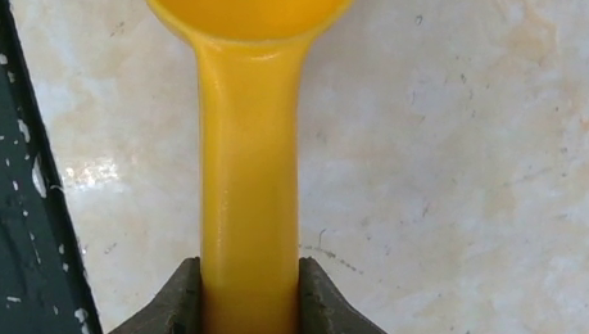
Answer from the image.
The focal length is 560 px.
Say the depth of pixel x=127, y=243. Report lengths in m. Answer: 0.208
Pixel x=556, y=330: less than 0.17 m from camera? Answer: No.
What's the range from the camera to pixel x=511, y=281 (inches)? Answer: 9.8
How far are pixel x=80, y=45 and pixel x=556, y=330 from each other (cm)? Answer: 24.1
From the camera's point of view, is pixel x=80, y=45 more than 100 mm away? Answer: Yes.
